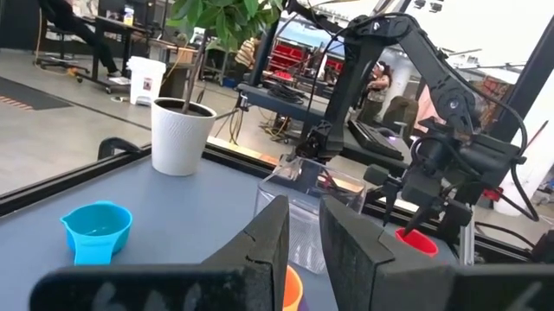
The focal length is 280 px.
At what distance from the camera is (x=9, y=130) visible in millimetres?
2335

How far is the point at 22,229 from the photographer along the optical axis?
35.9 cm

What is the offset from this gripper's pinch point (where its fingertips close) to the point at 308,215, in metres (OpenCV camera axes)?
(0.032, 0.063, 0.292)

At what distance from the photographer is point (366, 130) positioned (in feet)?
4.028

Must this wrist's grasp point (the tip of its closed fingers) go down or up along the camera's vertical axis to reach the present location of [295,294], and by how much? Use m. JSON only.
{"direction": "down", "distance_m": 0.138}

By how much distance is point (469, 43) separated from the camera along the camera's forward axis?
429.4cm

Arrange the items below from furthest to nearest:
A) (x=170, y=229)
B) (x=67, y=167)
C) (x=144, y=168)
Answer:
1. (x=67, y=167)
2. (x=144, y=168)
3. (x=170, y=229)

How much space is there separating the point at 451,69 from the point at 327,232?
497 millimetres

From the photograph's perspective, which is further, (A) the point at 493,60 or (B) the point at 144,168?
(A) the point at 493,60

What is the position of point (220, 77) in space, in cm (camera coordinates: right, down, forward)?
(-117.1, -161.2, 556.2)

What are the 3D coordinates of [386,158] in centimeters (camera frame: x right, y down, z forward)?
(39.8, 0.1, 104.0)

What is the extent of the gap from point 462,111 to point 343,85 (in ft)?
0.853

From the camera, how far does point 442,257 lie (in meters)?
0.589

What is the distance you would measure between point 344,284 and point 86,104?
4149 mm

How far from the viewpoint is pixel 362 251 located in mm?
64

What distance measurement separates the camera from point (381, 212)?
68.0 centimetres

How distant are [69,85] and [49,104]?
0.972 m

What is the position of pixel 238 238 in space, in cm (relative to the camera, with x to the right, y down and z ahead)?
(-1.0, 2.0, 7.0)

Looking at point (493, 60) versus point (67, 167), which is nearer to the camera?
point (67, 167)

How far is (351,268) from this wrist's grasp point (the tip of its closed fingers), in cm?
4.1

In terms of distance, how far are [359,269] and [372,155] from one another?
102.9cm

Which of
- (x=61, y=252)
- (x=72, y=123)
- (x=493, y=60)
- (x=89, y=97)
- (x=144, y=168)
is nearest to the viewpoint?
(x=61, y=252)

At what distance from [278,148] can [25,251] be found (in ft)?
10.863

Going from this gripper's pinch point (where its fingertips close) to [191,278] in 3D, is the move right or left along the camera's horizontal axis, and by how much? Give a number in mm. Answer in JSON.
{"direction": "left", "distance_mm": 21}

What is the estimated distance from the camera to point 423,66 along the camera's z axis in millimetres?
488

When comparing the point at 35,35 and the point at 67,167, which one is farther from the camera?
the point at 35,35

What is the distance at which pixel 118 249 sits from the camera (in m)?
0.359
